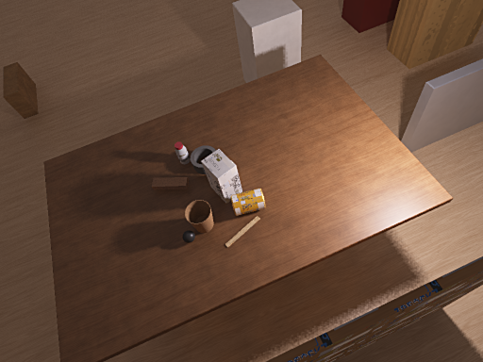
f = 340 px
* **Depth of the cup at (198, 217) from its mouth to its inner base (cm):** 9.2cm
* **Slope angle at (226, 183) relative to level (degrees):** 90°
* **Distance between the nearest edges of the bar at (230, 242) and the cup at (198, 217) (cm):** 7.7cm
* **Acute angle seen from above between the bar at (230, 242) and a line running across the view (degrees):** 42°
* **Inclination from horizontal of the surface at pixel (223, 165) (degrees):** 0°
